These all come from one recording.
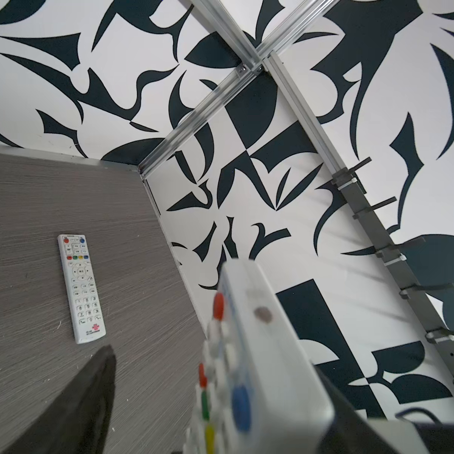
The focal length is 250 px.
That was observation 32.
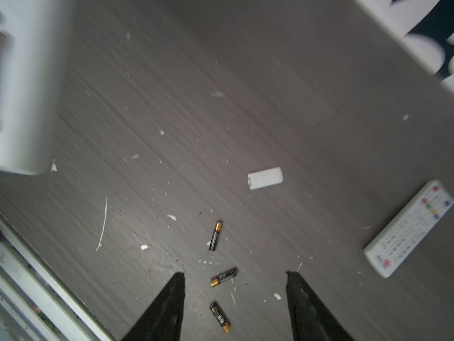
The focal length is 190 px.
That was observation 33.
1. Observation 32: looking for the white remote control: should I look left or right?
left
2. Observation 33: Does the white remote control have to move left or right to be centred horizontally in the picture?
left
